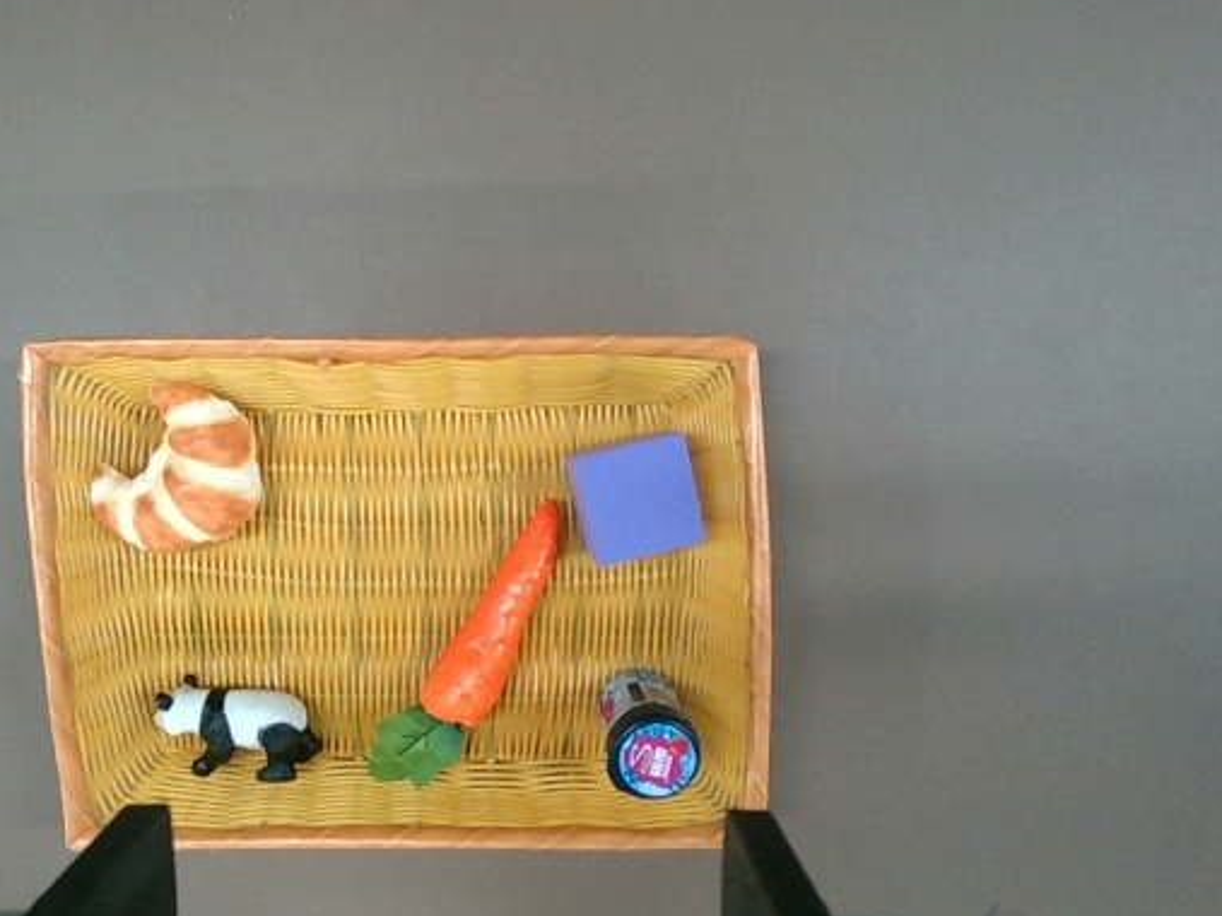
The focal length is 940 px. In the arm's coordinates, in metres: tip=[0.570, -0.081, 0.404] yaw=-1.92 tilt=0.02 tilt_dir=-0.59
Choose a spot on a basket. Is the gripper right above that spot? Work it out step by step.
Basket: pixel (410, 451)
Where the gripper would land: (487, 571)
Offset right in the picture ≈ -0.044 m
Offset up in the picture ≈ 0.072 m
Picture right, in the arm's axes = (cos(yaw), sin(yaw)) = (cos(-1.92), sin(-1.92)) = (-0.342, -0.940)
Picture up, in the arm's axes = (-sin(yaw), cos(yaw)) = (0.940, -0.342)
Move = offset right × picture right + offset up × picture up = -0.044 × (-0.342, -0.940) + 0.072 × (0.940, -0.342) = (0.083, 0.017) m
Target = tip + move = (0.570, -0.081) + (0.083, 0.017) = (0.653, -0.064) m
Length of the move = √(0.083² + 0.017²) = 0.085 m
Lined up (within 0.02 m)? 0.085 ≥ 0.02, so no
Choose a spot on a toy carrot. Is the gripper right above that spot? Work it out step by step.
Toy carrot: pixel (420, 741)
Where the gripper would land: (487, 571)
Offset right in the picture ≈ -0.040 m
Offset up in the picture ≈ -0.094 m
Picture right, in the arm's axes = (cos(yaw), sin(yaw)) = (cos(-1.92), sin(-1.92)) = (-0.342, -0.940)
Picture up, in the arm's axes = (-sin(yaw), cos(yaw)) = (0.940, -0.342)
Move = offset right × picture right + offset up × picture up = -0.040 × (-0.342, -0.940) + (-0.094) × (0.940, -0.342) = (-0.075, 0.070) m
Target = tip + move = (0.570, -0.081) + (-0.075, 0.070) = (0.495, -0.011) m
Length of the move = √((-0.075)² + 0.070²) = 0.103 m
Lined up (within 0.02 m)? 0.103 ≥ 0.02, so no
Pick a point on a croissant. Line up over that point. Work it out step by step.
Croissant: pixel (196, 490)
Where the gripper would land: (487, 571)
Offset right in the picture ≈ -0.157 m
Offset up in the picture ≈ 0.055 m
Picture right, in the arm's axes = (cos(yaw), sin(yaw)) = (cos(-1.92), sin(-1.92)) = (-0.342, -0.940)
Picture up, in the arm's axes = (-sin(yaw), cos(yaw)) = (0.940, -0.342)
Move = offset right × picture right + offset up × picture up = -0.157 × (-0.342, -0.940) + 0.055 × (0.940, -0.342) = (0.105, 0.129) m
Target = tip + move = (0.570, -0.081) + (0.105, 0.129) = (0.675, 0.048) m
Length of the move = √(0.105² + 0.129²) = 0.166 m
Already lined up (within 0.02 m)? 0.166 ≥ 0.02, so no
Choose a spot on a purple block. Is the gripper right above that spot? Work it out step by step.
Purple block: pixel (635, 488)
Where the gripper would land: (487, 571)
Offset right in the picture ≈ 0.080 m
Offset up in the picture ≈ 0.052 m
Picture right, in the arm's axes = (cos(yaw), sin(yaw)) = (cos(-1.92), sin(-1.92)) = (-0.342, -0.940)
Picture up, in the arm's axes = (-sin(yaw), cos(yaw)) = (0.940, -0.342)
Move = offset right × picture right + offset up × picture up = 0.080 × (-0.342, -0.940) + 0.052 × (0.940, -0.342) = (0.022, -0.093) m
Target = tip + move = (0.570, -0.081) + (0.022, -0.093) = (0.592, -0.174) m
Length of the move = √(0.022² + (-0.093)²) = 0.096 m
Lined up (within 0.02 m)? 0.096 ≥ 0.02, so no
